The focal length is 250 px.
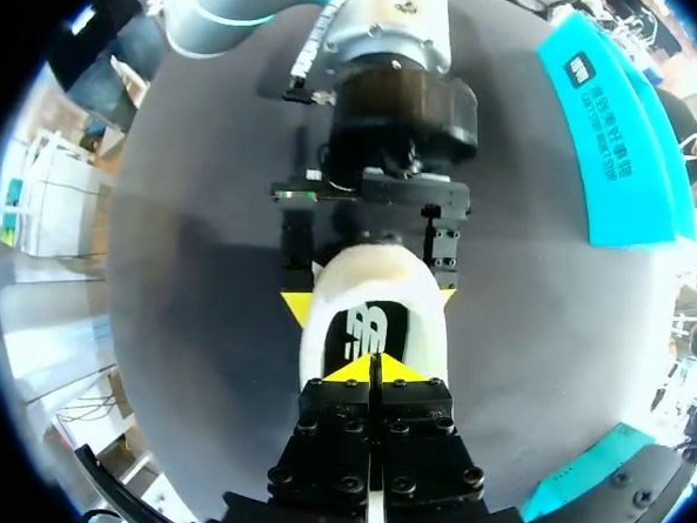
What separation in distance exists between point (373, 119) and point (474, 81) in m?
0.260

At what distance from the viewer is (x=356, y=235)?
0.208m

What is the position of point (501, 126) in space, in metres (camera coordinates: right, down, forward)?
(0.170, -0.158, 0.213)

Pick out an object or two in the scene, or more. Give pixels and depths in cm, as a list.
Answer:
- insole (366, 329): 16.8 cm

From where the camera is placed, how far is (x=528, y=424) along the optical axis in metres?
0.201

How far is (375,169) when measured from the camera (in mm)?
138

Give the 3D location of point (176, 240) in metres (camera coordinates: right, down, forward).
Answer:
(-0.179, -0.022, 0.211)

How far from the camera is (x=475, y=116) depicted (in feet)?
0.275

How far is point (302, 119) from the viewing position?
8.43 inches

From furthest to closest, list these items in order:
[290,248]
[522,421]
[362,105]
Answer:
[522,421] → [290,248] → [362,105]

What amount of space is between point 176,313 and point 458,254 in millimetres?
286

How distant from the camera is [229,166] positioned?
21.3cm

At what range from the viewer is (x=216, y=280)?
21.0 cm

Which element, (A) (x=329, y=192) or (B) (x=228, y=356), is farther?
(B) (x=228, y=356)

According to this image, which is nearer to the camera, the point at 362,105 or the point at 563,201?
the point at 362,105

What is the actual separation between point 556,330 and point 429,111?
0.285m

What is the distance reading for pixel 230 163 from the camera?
0.213 m

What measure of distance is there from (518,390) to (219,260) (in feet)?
1.132
